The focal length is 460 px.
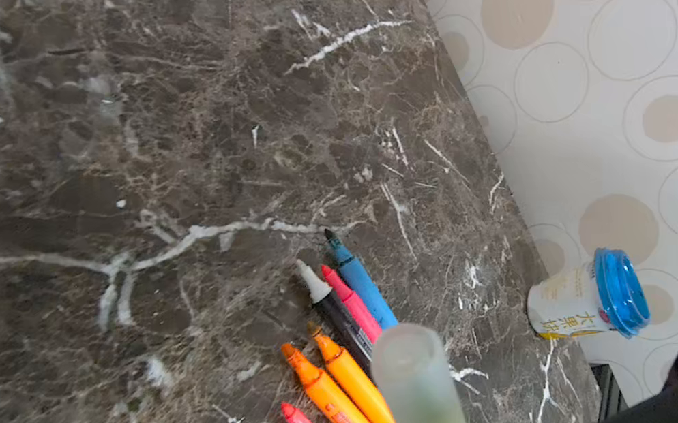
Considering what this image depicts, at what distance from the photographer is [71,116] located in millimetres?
236

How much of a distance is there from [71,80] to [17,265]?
0.091m

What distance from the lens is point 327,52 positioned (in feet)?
1.345

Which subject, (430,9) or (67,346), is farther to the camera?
(430,9)

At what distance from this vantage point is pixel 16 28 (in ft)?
0.766

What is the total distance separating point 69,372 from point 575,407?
1.764 feet

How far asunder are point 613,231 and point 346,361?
0.522 meters

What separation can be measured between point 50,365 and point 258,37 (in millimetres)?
244

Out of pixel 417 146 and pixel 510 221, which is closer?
pixel 417 146

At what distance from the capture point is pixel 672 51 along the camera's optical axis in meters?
0.529

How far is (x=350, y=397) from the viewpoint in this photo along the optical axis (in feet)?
0.928

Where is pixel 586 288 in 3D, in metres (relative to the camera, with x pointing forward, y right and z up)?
(0.463, 0.269, -0.078)

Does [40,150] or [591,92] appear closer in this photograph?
[40,150]

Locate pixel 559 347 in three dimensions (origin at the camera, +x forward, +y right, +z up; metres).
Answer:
(0.551, 0.284, -0.164)

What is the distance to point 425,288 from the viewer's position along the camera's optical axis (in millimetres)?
388

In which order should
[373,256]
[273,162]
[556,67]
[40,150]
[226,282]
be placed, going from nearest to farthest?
[40,150]
[226,282]
[273,162]
[373,256]
[556,67]

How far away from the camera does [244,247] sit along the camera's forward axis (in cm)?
27.5

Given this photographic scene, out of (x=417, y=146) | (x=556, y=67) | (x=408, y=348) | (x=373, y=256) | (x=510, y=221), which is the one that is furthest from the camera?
(x=556, y=67)

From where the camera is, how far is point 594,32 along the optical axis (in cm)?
57.6

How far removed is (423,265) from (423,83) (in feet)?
0.756

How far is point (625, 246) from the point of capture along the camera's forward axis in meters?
0.611

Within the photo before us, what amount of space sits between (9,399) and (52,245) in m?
0.057

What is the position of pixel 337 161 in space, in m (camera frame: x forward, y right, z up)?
(0.365, 0.001, 0.036)
